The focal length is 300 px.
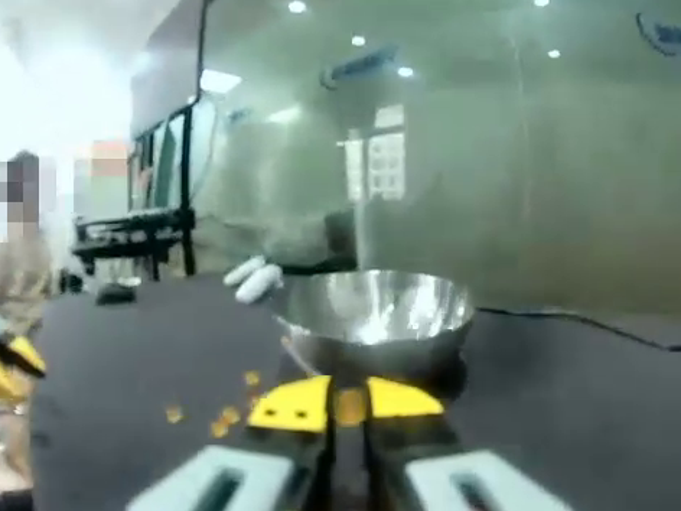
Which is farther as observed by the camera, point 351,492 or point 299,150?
point 299,150

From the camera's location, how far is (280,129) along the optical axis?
0.875 metres

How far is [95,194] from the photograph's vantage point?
2642mm

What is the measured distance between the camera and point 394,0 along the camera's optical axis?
535mm

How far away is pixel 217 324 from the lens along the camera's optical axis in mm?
432

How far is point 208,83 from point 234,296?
45.51 inches

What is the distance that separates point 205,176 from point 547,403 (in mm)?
1432

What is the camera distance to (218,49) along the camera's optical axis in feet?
3.554

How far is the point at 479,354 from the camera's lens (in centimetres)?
32.5

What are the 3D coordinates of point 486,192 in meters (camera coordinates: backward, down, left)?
(-0.515, -0.116, -0.275)

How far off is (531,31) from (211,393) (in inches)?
29.26

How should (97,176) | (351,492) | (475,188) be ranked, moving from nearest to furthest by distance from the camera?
(351,492)
(475,188)
(97,176)

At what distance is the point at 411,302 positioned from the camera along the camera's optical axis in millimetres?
332

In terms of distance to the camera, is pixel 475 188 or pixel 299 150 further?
pixel 299 150

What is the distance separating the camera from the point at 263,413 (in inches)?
3.11

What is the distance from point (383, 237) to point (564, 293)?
426 mm

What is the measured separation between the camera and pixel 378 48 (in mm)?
603

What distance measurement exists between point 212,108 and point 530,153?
4.106 ft

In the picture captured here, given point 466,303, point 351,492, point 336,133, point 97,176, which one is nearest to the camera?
point 351,492

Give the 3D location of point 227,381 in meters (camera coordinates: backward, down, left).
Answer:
(-0.286, 0.135, 0.120)

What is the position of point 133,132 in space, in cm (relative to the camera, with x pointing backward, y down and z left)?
(-86.8, -44.6, 77.9)

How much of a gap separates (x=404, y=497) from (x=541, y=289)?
0.550 m
